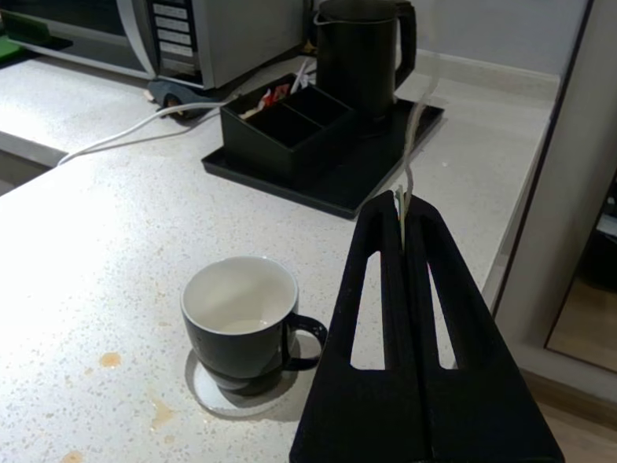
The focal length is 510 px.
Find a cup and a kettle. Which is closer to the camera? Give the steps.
Cup: pixel (240, 295), depth ≈ 41.2 cm
Kettle: pixel (358, 76), depth ≈ 75.4 cm
Compare the depths: 41.2 < 75.4
Closer to the camera: cup
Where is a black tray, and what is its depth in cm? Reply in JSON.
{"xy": [338, 192], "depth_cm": 68.5}
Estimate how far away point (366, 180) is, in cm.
70.9
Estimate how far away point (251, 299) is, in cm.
41.0
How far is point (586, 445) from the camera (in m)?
1.344
